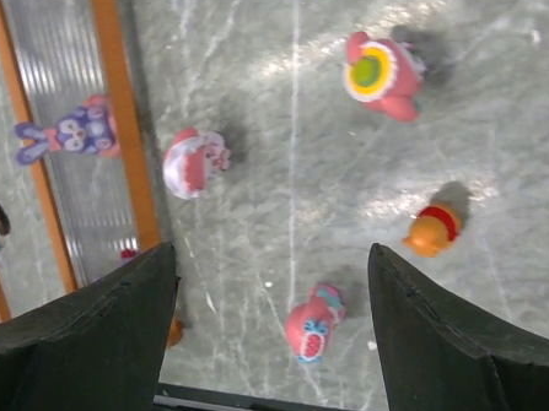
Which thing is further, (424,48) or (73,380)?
(424,48)

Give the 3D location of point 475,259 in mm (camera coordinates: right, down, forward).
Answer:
(139, 37, 329)

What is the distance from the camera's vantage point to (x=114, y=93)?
42.9 centimetres

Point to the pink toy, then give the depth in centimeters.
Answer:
[312,325], 36.5 centimeters

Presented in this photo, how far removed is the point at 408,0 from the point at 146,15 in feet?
0.749

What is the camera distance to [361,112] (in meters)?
0.336

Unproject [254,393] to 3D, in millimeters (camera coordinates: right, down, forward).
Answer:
(-21, 201, 521)

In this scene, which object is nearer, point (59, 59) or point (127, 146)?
point (127, 146)

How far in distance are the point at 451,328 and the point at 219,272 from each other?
0.410 m

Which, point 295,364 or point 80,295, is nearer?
point 80,295

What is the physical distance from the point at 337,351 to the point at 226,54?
272 mm

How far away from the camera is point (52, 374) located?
7.3 centimetres

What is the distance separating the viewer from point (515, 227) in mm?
306

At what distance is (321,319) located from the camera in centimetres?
36.8

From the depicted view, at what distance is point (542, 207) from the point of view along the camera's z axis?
0.962ft

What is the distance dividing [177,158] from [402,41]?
183mm

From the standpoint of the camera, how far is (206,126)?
42.0 centimetres

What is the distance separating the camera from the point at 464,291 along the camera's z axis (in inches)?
13.46
